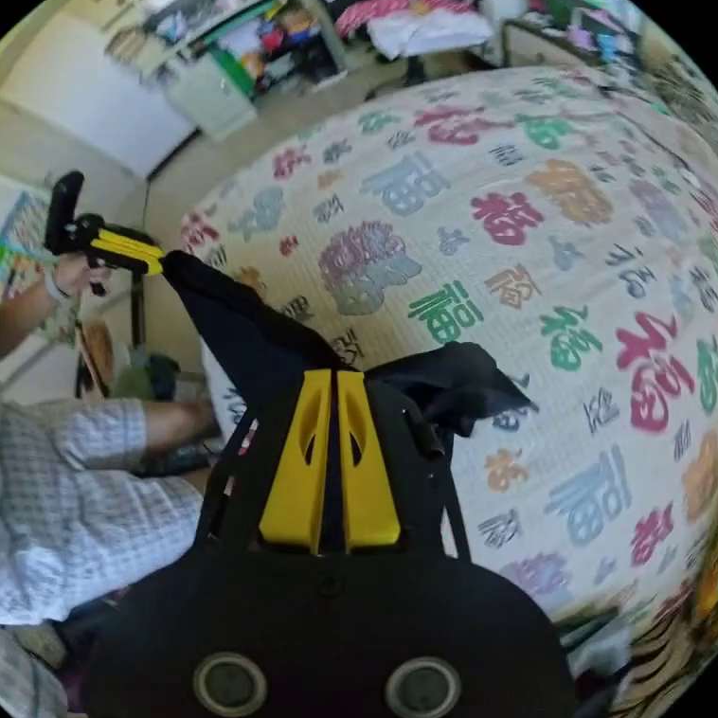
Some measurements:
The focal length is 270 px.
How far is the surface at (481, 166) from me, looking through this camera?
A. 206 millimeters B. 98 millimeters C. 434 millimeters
C.
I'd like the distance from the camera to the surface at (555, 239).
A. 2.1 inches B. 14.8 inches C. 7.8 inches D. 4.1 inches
B.
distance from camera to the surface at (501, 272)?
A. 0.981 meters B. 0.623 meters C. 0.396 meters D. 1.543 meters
C.
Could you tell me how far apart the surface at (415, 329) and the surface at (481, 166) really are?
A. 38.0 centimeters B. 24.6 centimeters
A.
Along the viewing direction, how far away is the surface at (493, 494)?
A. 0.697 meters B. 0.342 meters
B.
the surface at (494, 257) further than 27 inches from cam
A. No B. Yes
A.
